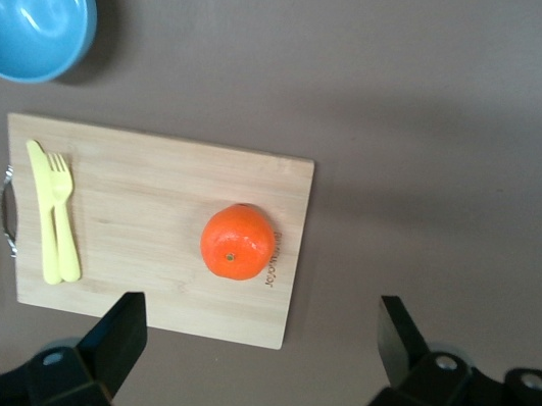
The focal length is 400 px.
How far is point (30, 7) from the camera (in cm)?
38.3
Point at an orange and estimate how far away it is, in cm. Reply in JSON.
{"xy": [237, 242], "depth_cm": 38.4}
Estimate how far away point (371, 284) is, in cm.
46.3
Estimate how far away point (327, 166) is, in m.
0.427
